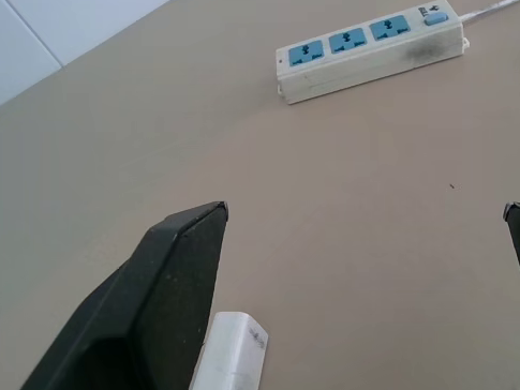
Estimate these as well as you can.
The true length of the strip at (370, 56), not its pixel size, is 171 mm.
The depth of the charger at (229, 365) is 214 mm.
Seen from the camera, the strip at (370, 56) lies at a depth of 380 mm.
